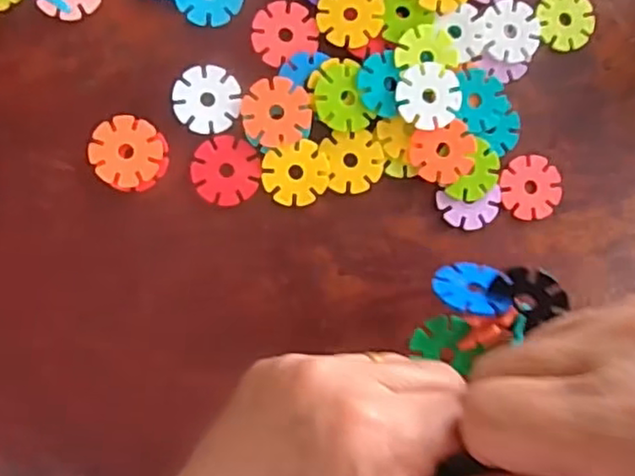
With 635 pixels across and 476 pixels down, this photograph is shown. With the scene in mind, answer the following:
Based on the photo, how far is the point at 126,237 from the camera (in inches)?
11.98

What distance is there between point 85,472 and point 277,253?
5.17 inches

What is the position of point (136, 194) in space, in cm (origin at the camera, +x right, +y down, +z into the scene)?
(-8.4, -2.0, 30.4)

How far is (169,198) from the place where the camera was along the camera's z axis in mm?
307

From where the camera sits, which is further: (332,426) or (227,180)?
(227,180)

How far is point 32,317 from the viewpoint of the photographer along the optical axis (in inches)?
11.58

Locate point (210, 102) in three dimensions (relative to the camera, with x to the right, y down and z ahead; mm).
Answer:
(-50, -64, 310)

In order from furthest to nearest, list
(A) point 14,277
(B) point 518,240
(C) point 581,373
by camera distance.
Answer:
(B) point 518,240 > (A) point 14,277 > (C) point 581,373

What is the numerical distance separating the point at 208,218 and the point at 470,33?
0.156m

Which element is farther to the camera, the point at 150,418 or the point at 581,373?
the point at 150,418

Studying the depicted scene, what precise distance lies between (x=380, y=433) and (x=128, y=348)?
0.166 metres

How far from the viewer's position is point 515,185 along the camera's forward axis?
32.9 centimetres

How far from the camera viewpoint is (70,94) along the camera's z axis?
0.301 m

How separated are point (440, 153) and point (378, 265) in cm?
6.2

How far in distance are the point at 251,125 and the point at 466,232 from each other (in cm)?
11.7

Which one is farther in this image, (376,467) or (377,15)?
(377,15)

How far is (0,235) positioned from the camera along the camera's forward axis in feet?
0.963

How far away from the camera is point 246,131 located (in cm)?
30.8

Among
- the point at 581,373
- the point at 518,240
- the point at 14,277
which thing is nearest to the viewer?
the point at 581,373

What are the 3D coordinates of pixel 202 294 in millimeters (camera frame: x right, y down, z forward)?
(-54, 27, 308)

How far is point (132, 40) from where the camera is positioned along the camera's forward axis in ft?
1.006

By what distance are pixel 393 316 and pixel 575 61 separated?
0.161 meters

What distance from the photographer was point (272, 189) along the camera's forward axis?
312 millimetres
